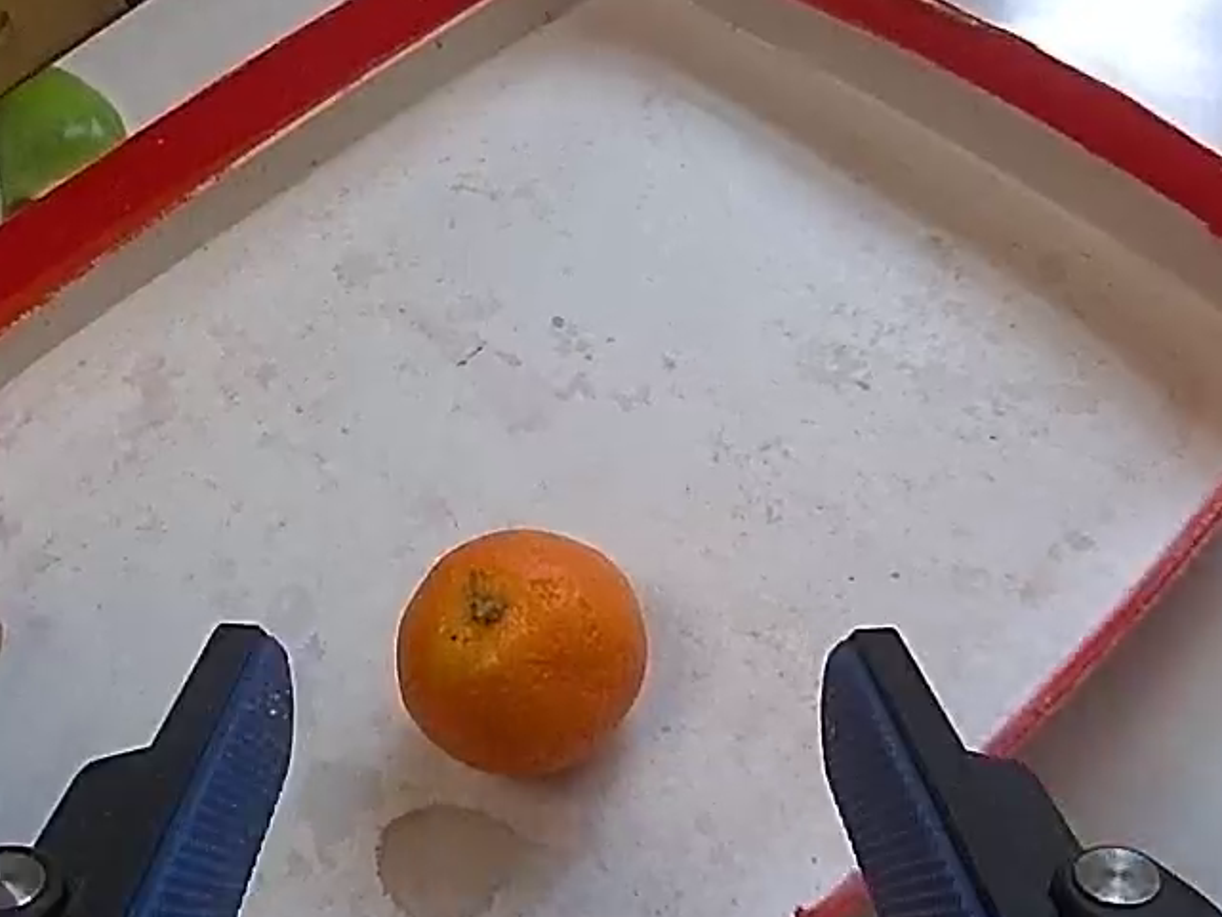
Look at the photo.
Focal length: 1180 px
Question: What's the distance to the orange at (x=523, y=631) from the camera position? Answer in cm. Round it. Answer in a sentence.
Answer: The orange at (x=523, y=631) is at a depth of 15 centimeters.

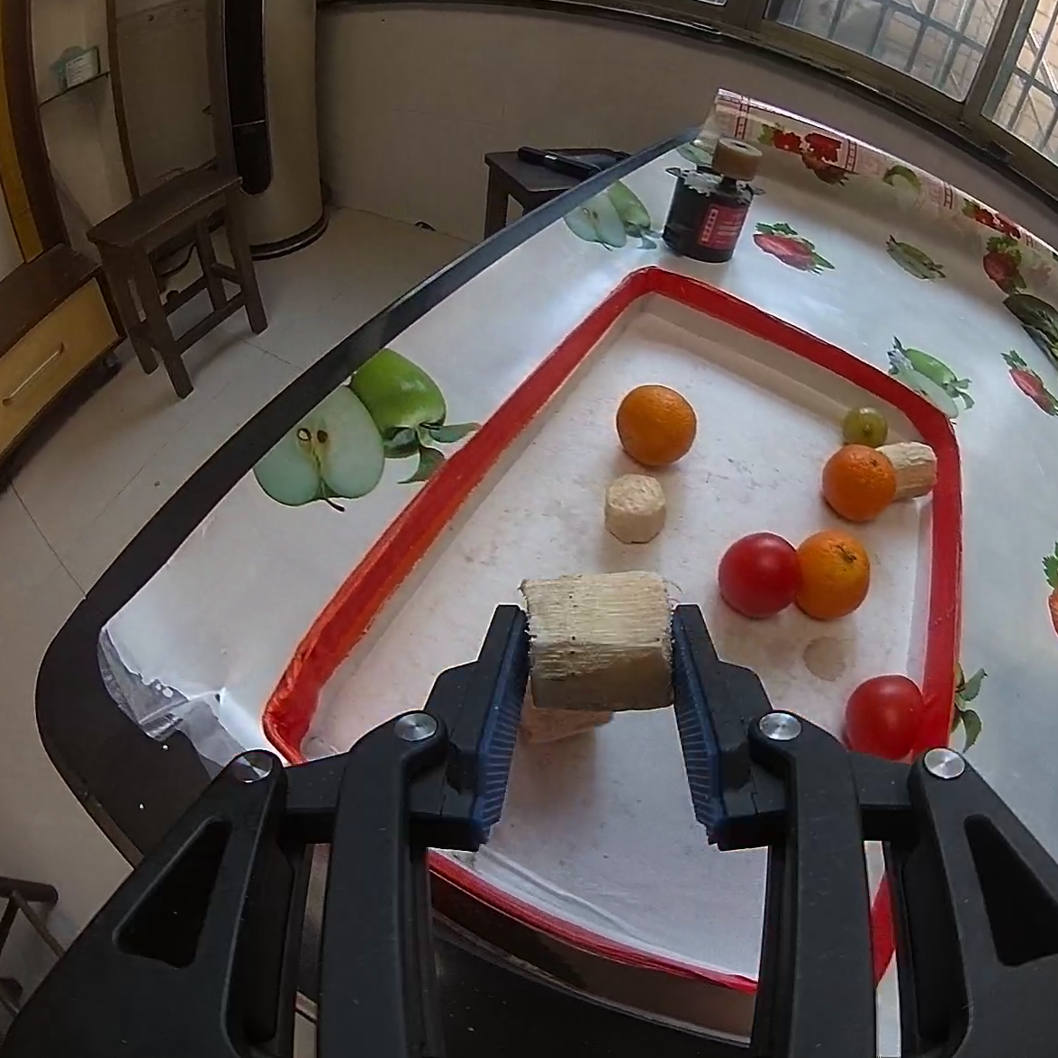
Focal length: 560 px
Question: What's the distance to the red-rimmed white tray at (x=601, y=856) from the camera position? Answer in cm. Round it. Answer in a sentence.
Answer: The red-rimmed white tray at (x=601, y=856) is at a depth of 14 centimeters.

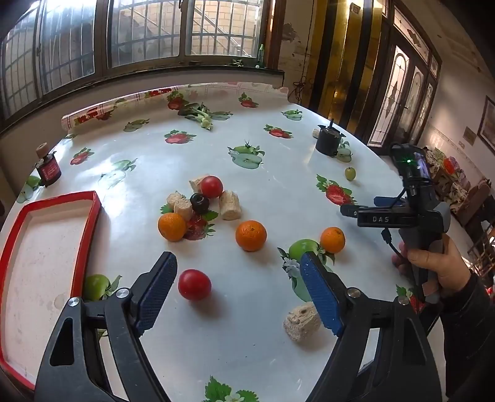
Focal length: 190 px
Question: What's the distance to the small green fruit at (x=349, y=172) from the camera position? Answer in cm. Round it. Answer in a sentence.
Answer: The small green fruit at (x=349, y=172) is at a depth of 36 centimeters.

